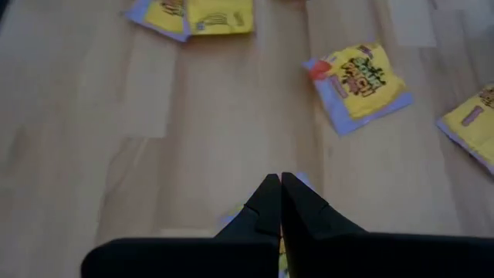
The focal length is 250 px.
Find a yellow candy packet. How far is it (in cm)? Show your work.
Pixel: (218, 16)
Endpoints: (187, 17), (252, 17)
Size in pixels = 252 - 187 = 65 px
Real size ≈ 6.6 cm
Distance from the camera = focal length · real size / size in pixels = 250 · 6.6 / 65 = 25.4 cm
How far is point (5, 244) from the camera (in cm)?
19.8
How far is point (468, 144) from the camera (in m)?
0.220
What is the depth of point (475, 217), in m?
0.204
